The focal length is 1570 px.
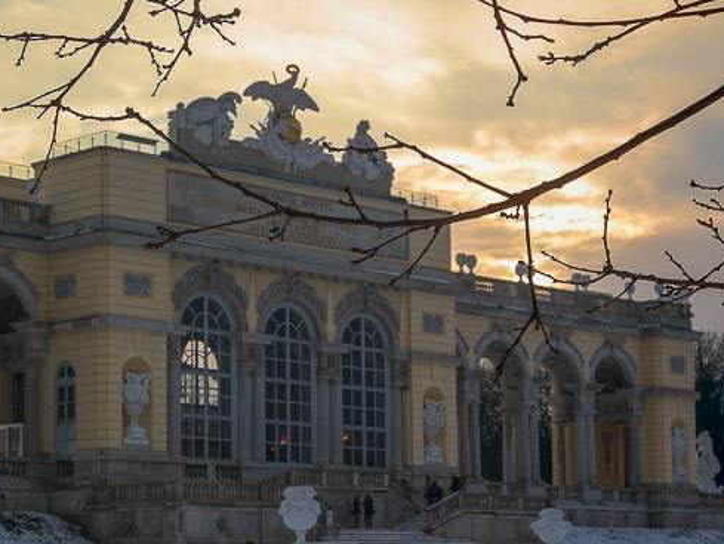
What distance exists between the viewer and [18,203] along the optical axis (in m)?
44.8

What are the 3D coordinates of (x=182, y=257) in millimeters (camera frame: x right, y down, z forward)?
(-5141, -426, 45017)

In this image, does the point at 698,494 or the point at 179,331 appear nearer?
the point at 179,331

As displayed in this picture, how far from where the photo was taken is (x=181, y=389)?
1811 inches

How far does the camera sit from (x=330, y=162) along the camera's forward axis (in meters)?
50.5

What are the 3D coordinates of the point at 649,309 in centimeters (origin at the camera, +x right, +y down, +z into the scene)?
(97, 13, 539)

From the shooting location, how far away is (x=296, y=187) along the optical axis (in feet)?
158

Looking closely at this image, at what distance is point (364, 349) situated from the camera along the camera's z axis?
50.8 metres

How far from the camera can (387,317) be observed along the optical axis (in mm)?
51403

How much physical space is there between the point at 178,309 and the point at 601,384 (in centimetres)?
2377

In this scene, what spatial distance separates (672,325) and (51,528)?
30753 mm

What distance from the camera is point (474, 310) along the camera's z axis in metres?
57.8

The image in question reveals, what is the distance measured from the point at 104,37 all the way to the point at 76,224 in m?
41.4

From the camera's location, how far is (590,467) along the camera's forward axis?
59.9 m

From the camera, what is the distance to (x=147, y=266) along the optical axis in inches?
1775

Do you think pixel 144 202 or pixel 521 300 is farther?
pixel 521 300

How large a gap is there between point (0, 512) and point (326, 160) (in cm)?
1592

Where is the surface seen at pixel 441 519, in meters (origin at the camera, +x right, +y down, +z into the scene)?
(2.32, 7.17, 45.53)

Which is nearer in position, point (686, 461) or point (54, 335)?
point (54, 335)

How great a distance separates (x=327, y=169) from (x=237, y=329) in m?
6.31

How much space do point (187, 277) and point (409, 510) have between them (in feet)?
31.9
